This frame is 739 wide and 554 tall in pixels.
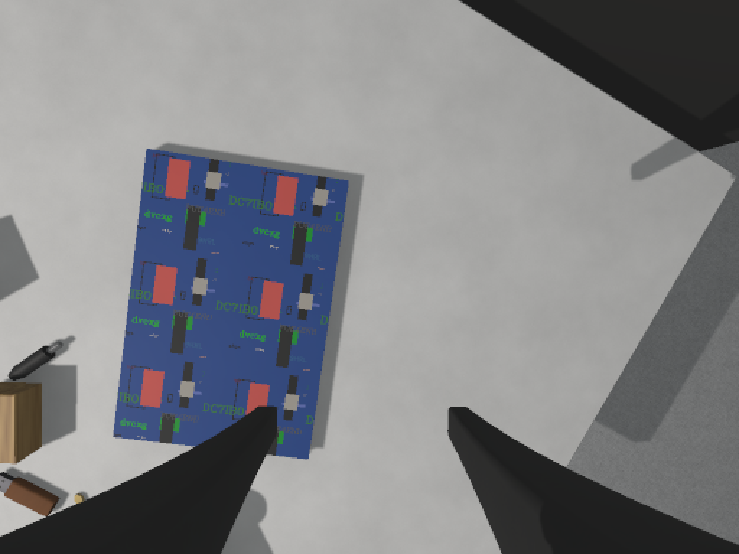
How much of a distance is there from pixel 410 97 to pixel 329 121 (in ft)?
0.22

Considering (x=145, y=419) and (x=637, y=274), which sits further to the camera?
(x=637, y=274)

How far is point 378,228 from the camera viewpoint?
1.177 feet

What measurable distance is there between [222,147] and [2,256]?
0.19m

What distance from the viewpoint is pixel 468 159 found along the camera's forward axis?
0.36m

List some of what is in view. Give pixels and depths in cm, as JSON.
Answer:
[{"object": "book", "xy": [227, 300], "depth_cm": 34.5}, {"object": "block", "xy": [19, 420], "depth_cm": 32.8}, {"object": "plug", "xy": [33, 361], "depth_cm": 33.9}]

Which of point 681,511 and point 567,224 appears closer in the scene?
point 567,224

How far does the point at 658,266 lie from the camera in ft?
1.23

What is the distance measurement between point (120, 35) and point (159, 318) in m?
0.22

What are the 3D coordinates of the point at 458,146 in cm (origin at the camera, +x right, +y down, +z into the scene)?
(7.2, -10.7, 35.8)

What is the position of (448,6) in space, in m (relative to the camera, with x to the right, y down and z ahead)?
(0.063, -0.216, 0.349)

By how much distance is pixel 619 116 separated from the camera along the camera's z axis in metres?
0.36

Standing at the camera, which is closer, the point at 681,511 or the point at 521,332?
the point at 521,332

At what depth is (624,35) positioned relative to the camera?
1.194 feet

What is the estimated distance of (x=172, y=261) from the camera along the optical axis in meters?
0.34

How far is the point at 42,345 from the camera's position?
0.35 m

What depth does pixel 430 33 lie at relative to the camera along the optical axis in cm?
35.0

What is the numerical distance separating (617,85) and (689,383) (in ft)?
4.09
